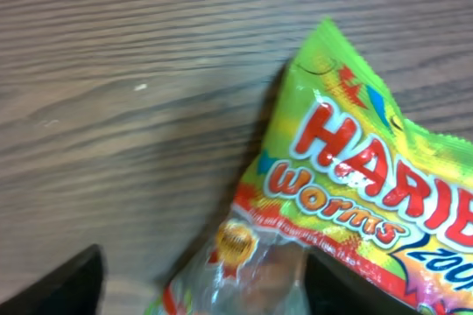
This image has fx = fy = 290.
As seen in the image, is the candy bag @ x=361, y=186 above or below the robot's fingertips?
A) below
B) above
B
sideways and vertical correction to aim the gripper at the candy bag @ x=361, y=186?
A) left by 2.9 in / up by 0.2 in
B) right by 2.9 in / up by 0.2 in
B
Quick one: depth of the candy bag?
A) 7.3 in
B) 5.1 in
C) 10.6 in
B
